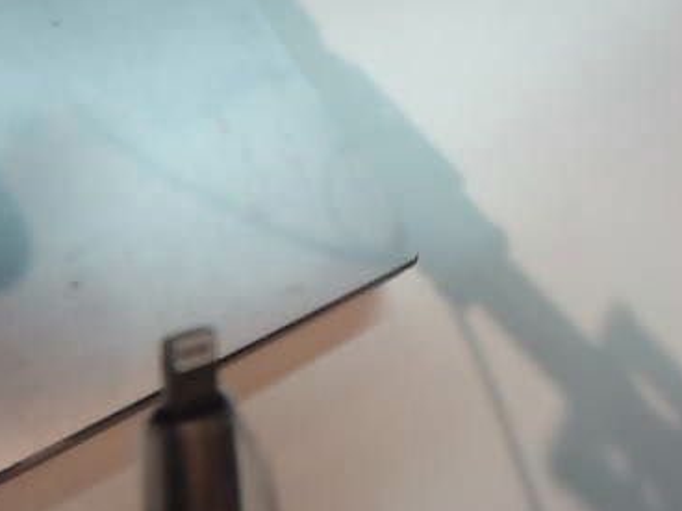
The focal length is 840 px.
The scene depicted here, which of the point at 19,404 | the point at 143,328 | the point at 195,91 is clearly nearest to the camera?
the point at 19,404

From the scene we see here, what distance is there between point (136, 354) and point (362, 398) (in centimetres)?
8.4

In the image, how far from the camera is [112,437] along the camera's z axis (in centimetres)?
21.4

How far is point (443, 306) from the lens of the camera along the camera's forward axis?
1.017 ft

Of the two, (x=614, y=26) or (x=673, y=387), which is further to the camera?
(x=614, y=26)

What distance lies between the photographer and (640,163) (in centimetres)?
44.6

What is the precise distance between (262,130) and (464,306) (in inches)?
4.01

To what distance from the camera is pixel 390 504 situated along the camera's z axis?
0.830 ft

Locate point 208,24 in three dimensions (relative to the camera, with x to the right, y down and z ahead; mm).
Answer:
(-45, -78, 286)

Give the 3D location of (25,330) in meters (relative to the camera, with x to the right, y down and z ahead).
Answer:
(-0.075, 0.018, 0.197)

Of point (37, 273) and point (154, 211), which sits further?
point (154, 211)

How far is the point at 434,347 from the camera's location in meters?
0.296

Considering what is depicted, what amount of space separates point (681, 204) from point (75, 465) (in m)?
0.352

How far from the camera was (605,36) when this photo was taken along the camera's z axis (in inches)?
19.54

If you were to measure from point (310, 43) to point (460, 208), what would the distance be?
0.090 m

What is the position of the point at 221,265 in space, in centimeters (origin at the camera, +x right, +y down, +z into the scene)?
(-3.4, 0.3, 24.0)

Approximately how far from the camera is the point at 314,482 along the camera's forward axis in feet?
0.793

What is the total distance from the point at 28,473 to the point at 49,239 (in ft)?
0.191

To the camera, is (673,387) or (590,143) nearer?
(673,387)

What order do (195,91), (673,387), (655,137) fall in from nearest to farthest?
(195,91) < (673,387) < (655,137)

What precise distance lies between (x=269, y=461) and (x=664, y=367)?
207 millimetres

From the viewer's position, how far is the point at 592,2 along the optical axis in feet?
1.668

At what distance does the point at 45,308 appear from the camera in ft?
0.663
